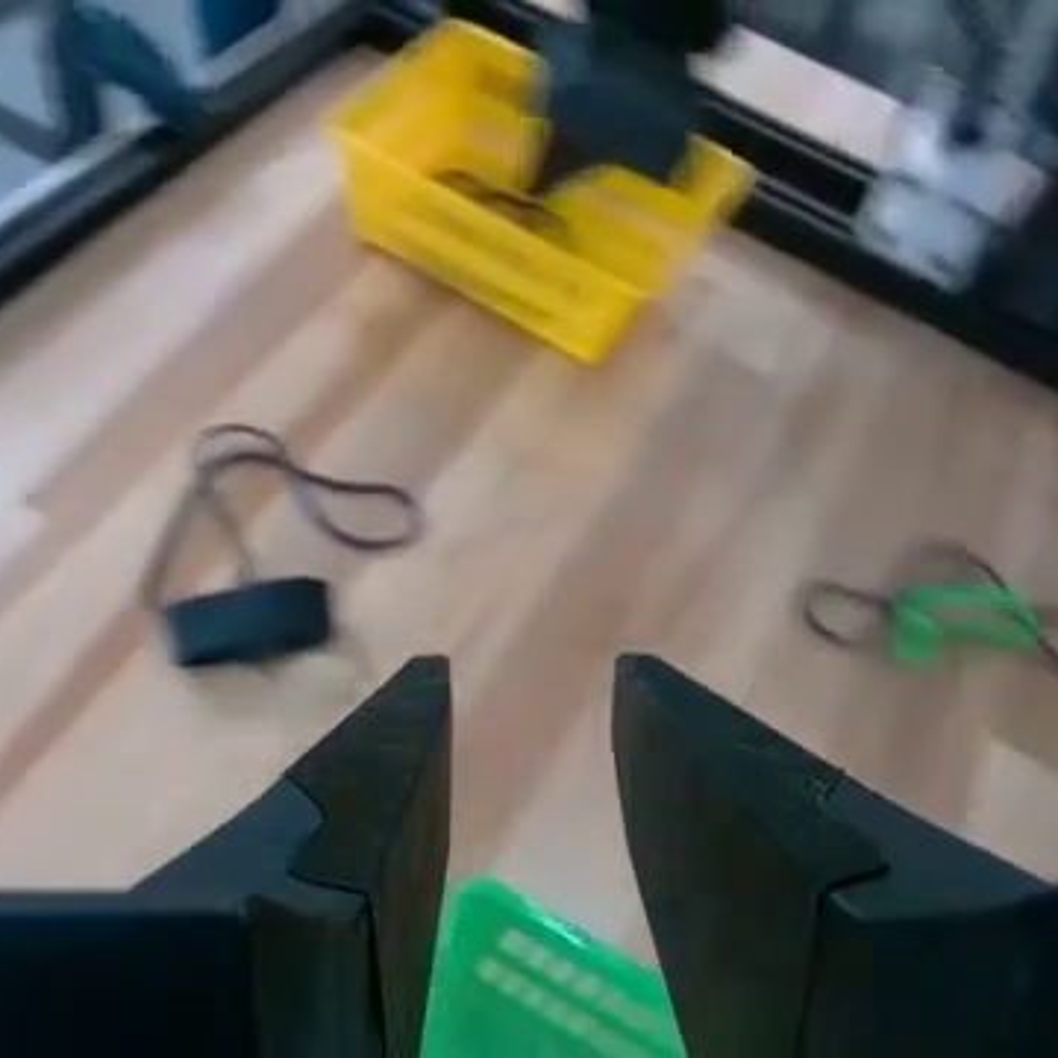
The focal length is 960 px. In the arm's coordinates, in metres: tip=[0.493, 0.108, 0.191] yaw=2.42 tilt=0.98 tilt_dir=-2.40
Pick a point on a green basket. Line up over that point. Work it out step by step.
Green basket: at (539, 994)
Going straight down, the gripper lands at: (395, 1006)
Error right in the picture ≈ 0.036 m
Error up in the picture ≈ 0.000 m
Picture right, in the arm's axes = (cos(yaw), sin(yaw)) = (cos(2.42), sin(2.42)) = (-0.751, 0.661)
Picture up, in the arm's axes = (-sin(yaw), cos(yaw)) = (-0.661, -0.751)
Move = error right × picture right + error up × picture up = 0.036 × (-0.751, 0.661) + 0.000 × (-0.661, -0.751) = (-0.027, 0.024) m
New position = tip + move = (0.493, 0.108) + (-0.027, 0.024) = (0.466, 0.132) m
Distance to move = √((-0.027)² + 0.024²) = 0.036 m
Already lined up (within 0.02 m)? 0.036 ≥ 0.02, so no
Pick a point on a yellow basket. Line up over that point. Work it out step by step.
Yellow basket: at (433, 121)
Going straight down, the gripper lands at: (395, 1006)
Error right in the picture ≈ 0.001 m
Error up in the picture ≈ 0.374 m
Picture right, in the arm's axes = (cos(yaw), sin(yaw)) = (cos(2.42), sin(2.42)) = (-0.751, 0.661)
Picture up, in the arm's axes = (-sin(yaw), cos(yaw)) = (-0.661, -0.751)
Move = error right × picture right + error up × picture up = 0.001 × (-0.751, 0.661) + 0.374 × (-0.661, -0.751) = (-0.248, -0.280) m
New position = tip + move = (0.493, 0.108) + (-0.248, -0.280) = (0.245, -0.172) m
Distance to move = √((-0.248)² + (-0.280)²) = 0.374 m
Already lined up (within 0.02 m)? 0.374 ≥ 0.02, so no
